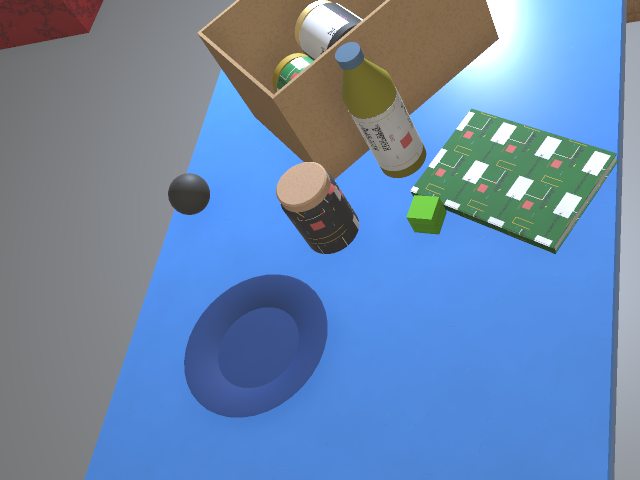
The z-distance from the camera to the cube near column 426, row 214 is 1.03 metres.
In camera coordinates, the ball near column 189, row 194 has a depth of 1.19 metres.
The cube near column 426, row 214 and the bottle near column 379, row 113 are 0.13 metres apart.
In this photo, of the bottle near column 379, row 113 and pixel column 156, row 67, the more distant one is pixel column 156, row 67.
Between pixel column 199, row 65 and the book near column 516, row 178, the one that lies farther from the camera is pixel column 199, row 65.
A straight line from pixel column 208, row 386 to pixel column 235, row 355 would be 0.05 metres long.
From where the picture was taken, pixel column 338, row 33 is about 1.13 metres away.
